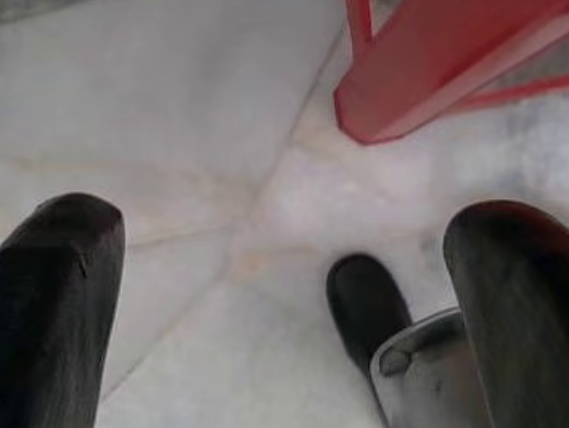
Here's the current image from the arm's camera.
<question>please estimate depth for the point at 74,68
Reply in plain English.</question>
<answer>Roughly 25.2 inches.</answer>
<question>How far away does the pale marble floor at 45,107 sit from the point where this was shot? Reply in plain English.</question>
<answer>The depth is 25.2 inches.</answer>
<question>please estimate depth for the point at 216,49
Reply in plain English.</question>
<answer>25.3 inches from the camera.</answer>
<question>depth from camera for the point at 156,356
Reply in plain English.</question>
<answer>It's about 25.7 inches away.</answer>
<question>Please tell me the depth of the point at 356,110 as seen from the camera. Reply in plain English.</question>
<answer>It's roughly 23.0 inches from the lens.</answer>
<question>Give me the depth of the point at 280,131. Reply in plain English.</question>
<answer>25.5 inches.</answer>
